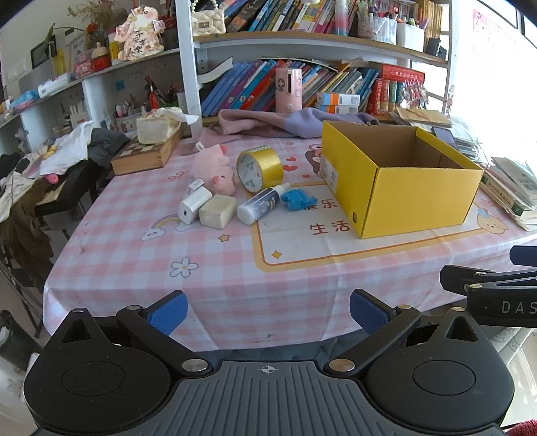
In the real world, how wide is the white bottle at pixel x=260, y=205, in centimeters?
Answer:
3.6
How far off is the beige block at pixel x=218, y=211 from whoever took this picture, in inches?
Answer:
14.9
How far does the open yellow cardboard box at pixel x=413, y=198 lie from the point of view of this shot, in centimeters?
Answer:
32.4
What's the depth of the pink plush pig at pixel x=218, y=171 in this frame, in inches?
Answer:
17.0
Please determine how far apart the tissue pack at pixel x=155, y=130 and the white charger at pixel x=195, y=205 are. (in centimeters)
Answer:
34.1
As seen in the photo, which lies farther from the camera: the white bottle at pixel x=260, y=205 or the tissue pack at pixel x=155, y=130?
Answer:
tissue pack
